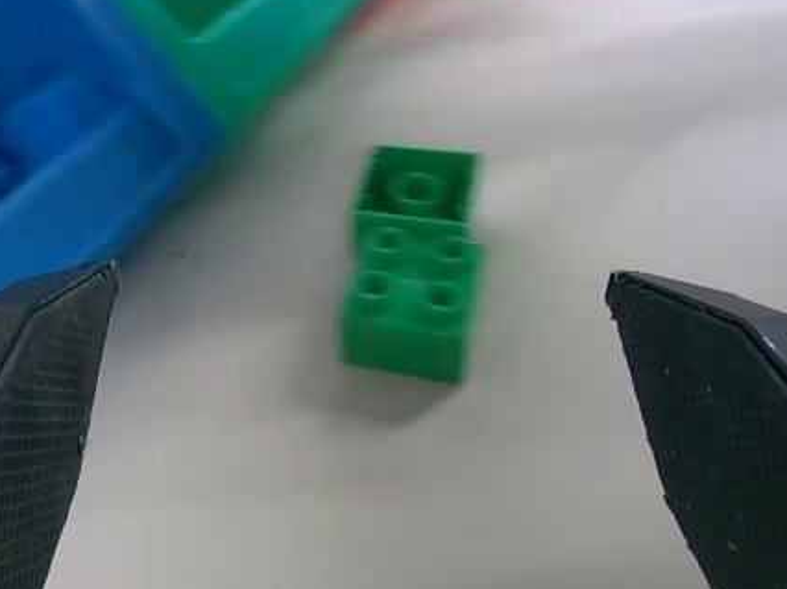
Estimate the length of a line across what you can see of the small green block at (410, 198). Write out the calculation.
Physical span ≈ 3.2 cm
Endpoints: (362, 195), (472, 204)
Span in the image = √((472 - 362)² + (204 - 195)²) = 110 px
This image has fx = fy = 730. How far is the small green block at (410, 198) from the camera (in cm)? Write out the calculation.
Distance = focal length × physical span / span in the image = 730 × 3.2 / 110 = 21.2 cm
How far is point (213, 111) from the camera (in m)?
0.218
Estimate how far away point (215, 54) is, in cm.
22.3
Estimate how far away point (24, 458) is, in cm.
7.0
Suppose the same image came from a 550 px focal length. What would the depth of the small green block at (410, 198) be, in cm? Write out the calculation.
Distance = focal length × physical span / span in the image = 550 × 3.2 / 110 = 16.0 cm
